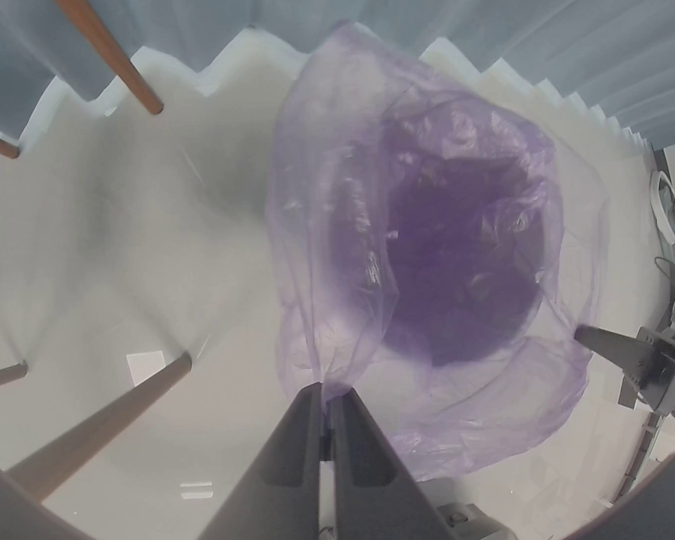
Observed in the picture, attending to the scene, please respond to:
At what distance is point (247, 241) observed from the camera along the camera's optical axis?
37.2 cm

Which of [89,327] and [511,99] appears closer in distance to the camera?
[89,327]

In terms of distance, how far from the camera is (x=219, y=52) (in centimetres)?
30.4

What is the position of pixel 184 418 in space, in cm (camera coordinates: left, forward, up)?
(24.4, 34.2, -24.5)

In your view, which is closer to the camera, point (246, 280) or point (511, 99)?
point (246, 280)

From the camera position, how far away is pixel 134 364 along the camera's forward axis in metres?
0.33

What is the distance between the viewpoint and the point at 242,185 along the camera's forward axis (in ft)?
1.21

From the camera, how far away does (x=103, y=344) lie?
31.6cm

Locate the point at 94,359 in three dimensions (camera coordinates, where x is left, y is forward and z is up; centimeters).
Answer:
(40.4, 31.2, -15.9)

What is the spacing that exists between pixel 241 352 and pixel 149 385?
15.4 cm

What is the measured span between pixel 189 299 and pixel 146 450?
0.960ft

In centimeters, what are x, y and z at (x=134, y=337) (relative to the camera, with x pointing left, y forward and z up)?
(31.9, 33.0, -11.3)

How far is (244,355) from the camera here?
369 mm

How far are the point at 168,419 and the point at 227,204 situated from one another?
36.5 cm

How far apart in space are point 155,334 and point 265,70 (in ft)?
1.60

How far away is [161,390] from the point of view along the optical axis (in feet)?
0.80

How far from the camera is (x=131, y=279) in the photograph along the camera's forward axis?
0.33 meters

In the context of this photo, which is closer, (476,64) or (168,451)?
(168,451)

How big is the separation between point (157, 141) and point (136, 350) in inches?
13.51

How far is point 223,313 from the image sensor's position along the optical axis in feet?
1.19

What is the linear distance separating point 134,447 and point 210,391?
197 mm
